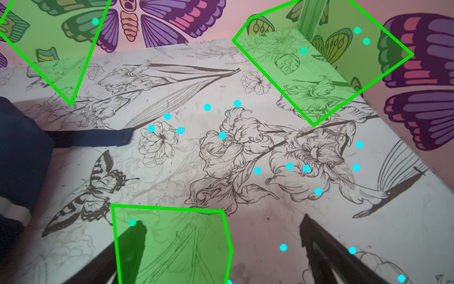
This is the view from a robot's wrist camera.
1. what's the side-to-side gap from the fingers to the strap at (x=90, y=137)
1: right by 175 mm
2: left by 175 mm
2
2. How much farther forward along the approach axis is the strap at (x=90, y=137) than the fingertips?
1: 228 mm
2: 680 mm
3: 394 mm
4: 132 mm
4
